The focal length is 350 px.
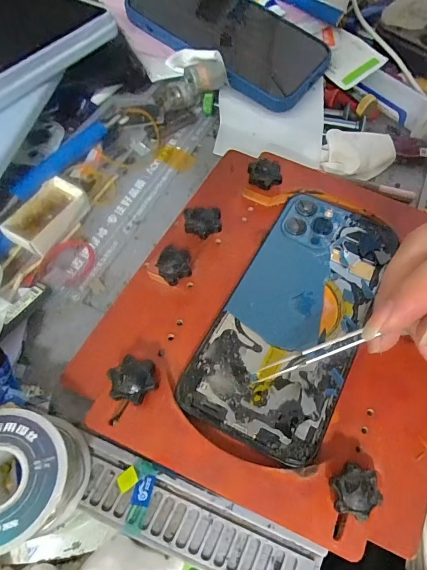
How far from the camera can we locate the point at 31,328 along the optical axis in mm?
221

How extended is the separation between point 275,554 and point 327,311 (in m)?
0.126

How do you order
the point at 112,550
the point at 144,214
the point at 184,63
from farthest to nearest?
the point at 184,63 > the point at 144,214 > the point at 112,550

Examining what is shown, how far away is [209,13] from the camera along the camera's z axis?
35.0cm

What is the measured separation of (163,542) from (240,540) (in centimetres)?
3.6

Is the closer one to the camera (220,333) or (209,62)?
(220,333)

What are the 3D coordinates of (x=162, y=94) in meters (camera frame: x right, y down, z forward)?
(-0.036, -0.148, 0.303)

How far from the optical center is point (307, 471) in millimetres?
156

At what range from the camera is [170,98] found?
0.302m

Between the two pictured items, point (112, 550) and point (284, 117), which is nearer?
point (112, 550)

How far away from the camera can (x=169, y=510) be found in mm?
169

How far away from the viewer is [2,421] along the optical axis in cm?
16.1

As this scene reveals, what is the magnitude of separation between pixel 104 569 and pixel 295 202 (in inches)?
8.63

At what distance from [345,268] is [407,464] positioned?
115mm

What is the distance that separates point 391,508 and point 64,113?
330 mm

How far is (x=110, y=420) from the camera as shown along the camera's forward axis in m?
0.177

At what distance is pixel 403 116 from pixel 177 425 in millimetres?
290

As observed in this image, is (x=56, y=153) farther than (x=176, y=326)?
Yes

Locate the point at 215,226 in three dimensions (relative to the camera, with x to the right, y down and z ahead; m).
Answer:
(0.004, -0.033, 0.216)

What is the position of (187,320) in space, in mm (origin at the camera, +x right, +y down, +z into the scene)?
(-12, 22, 208)

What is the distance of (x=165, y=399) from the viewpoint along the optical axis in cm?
17.9

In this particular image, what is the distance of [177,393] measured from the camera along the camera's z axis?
0.589 feet

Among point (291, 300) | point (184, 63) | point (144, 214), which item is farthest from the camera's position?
point (184, 63)
